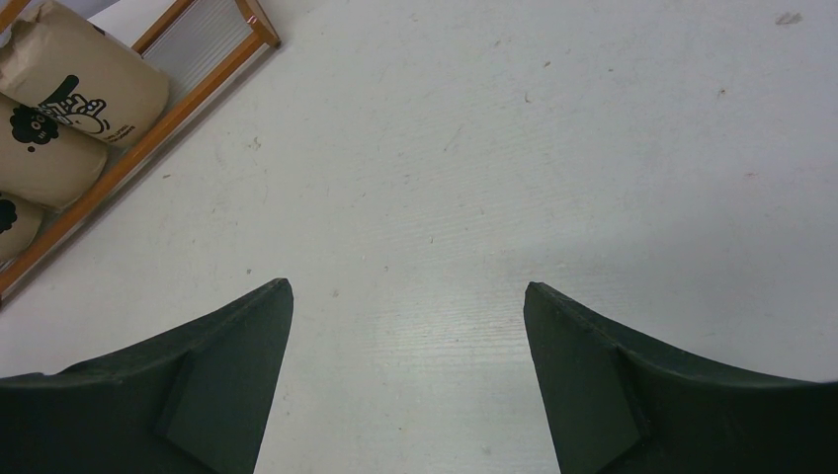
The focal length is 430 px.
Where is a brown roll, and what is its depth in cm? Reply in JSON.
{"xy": [74, 74], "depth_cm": 38.9}
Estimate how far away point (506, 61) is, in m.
0.311
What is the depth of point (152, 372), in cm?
7.1
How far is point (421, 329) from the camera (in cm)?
27.6
